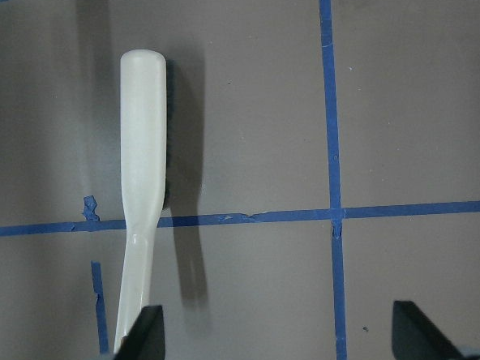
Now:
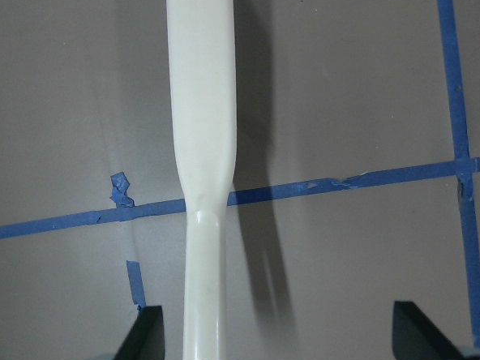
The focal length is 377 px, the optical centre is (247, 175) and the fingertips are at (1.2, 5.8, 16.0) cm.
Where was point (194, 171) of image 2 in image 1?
[132, 206]
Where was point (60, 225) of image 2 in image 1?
[44, 230]
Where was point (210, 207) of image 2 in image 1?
[142, 232]
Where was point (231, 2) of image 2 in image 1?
[164, 83]
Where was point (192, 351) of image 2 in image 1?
[122, 329]
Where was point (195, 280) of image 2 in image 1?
[128, 281]
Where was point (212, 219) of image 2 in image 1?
[142, 240]
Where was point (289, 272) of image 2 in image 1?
[208, 278]
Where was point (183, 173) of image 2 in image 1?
[126, 206]
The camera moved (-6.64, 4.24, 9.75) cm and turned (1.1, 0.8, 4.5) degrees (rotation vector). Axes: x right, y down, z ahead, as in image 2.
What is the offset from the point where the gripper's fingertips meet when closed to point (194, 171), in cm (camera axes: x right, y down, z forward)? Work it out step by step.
Same point in image 1: (132, 206)
Lens distortion: small
Corrected for the turn = (132, 206) rotated by (-1.1, -0.8, -4.5) degrees = (129, 223)
Shift in x = 129 - 194 = -65 px
Pixels from centre = 129 - 247 = -118 px
Depth = (focal length · move right - pixels from centre · move ahead) / shift = (377 · (-6.64) - (-118) · 9.75) / (-65) = (-2503.28 - (-1150.5)) / (-65) = -1352.78 / (-65) = 20.8 cm
Right of the camera = (x - centre x) · depth / focal length = (194 - 247) · 20.8 / 377 = -2.9 cm
Down from the camera = (y - centre y) · depth / focal length = (171 - 175) · 20.8 / 377 = -0.2 cm
Offset = (right, down, depth) - fingertips = (-2.9, -0.2, 20.8) - (1.2, 5.8, 16.0) = (-4.1, -6.0, 4.8) cm
Would the fingertips close on that exact spot? no
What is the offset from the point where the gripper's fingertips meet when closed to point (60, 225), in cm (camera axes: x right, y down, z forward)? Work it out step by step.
Same point in image 1: (44, 230)
Lens distortion: small
Corrected for the turn = (44, 230) rotated by (-1.1, -0.8, -4.5) degrees = (42, 254)
Shift in y = 254 - 225 = 29 px
Pixels from centre = 254 - 175 = 79 px
Depth = (focal length · move down - pixels from centre · move ahead) / shift = (377 · 4.24 - 79 · 9.75) / 29 = (1598.48 - 770.25) / 29 = 828.23 / 29 = 28.6 cm
Right of the camera = (x - centre x) · depth / focal length = (60 - 247) · 28.6 / 377 = -14.2 cm
Down from the camera = (y - centre y) · depth / focal length = (225 - 175) · 28.6 / 377 = 3.8 cm
Offset = (right, down, depth) - fingertips = (-14.2, 3.8, 28.6) - (1.2, 5.8, 16.0) = (-15.4, -2.0, 12.6) cm
Would the fingertips close on that exact spot? no
